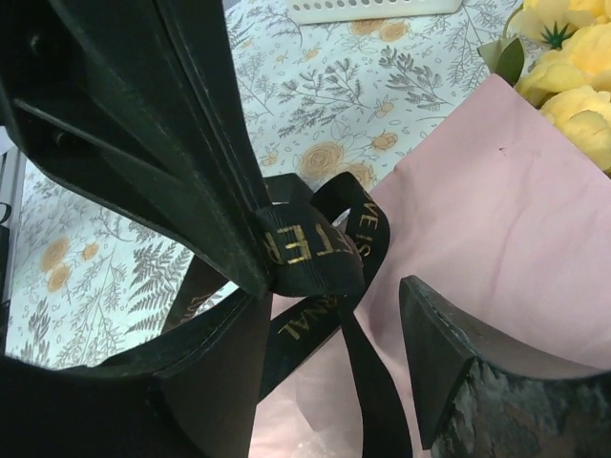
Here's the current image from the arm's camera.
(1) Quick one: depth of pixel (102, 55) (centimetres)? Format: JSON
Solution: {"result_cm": 8.6}
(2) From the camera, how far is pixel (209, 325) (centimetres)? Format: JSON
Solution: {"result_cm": 9.7}
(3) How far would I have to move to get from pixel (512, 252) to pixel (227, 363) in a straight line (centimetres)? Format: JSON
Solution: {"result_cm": 12.5}
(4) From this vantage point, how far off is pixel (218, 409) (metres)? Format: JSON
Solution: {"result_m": 0.085}
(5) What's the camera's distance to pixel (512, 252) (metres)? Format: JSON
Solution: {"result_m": 0.162}
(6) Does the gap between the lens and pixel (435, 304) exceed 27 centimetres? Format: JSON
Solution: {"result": false}
